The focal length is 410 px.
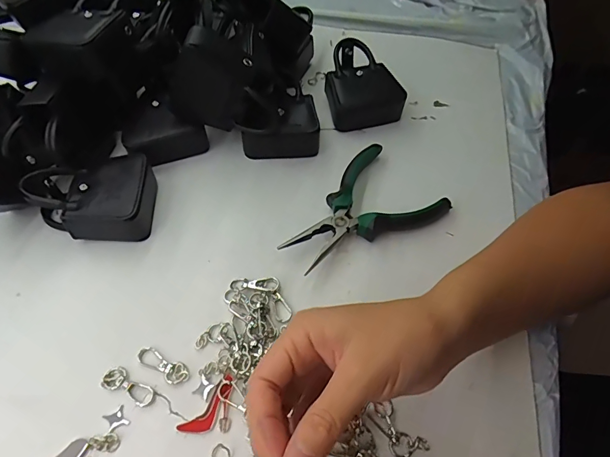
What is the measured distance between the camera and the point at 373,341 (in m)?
0.21

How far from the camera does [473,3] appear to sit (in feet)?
1.94

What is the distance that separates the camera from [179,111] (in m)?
0.39

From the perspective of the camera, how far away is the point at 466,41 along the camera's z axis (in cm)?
54.6

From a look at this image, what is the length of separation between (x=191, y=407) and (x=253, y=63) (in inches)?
11.27

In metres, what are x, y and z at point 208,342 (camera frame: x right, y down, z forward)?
(-0.073, 0.086, 0.307)

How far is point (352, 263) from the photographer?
350 mm

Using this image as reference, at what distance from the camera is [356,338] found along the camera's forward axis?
0.693ft

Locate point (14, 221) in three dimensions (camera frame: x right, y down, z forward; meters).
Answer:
(-0.258, -0.007, 0.361)

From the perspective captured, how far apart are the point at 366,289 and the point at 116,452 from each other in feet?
0.69

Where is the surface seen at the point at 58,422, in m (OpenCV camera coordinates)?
(-0.167, 0.132, 0.277)

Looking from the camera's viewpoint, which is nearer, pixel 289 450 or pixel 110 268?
pixel 289 450

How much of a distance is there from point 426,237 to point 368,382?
0.20 metres

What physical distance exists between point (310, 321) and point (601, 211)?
23.3 centimetres

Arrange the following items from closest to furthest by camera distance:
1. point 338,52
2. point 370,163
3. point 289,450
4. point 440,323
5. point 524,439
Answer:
1. point 289,450
2. point 440,323
3. point 524,439
4. point 370,163
5. point 338,52

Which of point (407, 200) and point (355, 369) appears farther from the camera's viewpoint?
point (407, 200)

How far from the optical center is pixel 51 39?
1.094 feet

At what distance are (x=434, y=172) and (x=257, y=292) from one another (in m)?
0.23

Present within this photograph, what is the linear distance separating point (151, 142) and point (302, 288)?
205mm

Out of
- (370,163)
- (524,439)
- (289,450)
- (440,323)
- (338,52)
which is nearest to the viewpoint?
(289,450)

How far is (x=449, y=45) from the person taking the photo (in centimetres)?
53.8

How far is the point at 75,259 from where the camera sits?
346mm

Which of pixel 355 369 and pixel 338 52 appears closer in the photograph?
pixel 355 369
